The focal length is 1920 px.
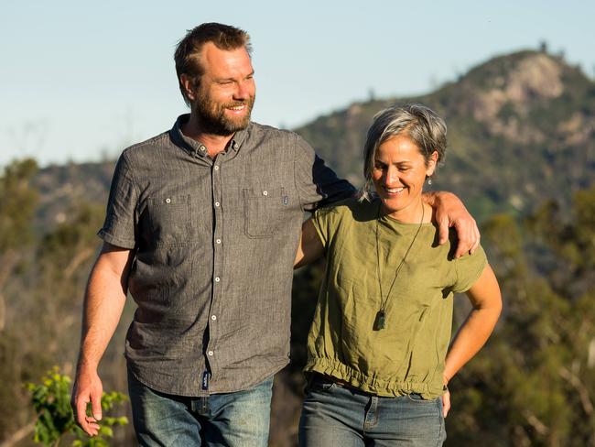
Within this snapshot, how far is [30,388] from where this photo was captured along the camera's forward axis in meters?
8.72

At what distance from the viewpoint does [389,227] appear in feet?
20.4

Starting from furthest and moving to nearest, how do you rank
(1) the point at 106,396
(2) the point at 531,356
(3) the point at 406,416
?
(2) the point at 531,356, (1) the point at 106,396, (3) the point at 406,416

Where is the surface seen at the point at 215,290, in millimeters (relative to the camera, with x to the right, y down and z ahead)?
(-265, 217, 6215)

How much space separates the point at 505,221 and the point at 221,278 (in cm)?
6344

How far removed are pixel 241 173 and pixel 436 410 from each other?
102 cm

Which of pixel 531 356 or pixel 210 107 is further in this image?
pixel 531 356

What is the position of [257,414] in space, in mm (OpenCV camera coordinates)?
(-130, 624, 6288)

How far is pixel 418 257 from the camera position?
6.16m

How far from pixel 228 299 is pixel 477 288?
833 millimetres

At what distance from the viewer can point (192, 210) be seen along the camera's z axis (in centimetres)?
629

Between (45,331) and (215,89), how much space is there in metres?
50.4

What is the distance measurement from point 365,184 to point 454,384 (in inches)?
2268

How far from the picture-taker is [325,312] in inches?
248

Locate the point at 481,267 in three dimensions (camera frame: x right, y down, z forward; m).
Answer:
(0.60, 0.14, 6.28)

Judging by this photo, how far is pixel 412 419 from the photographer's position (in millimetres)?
6091

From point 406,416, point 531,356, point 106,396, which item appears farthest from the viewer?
point 531,356

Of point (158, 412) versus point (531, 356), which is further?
point (531, 356)

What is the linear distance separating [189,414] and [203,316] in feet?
1.11

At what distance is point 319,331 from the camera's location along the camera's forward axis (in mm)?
6291

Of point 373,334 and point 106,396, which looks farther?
point 106,396

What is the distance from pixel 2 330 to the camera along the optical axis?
5453 cm

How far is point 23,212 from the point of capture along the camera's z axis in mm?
72002
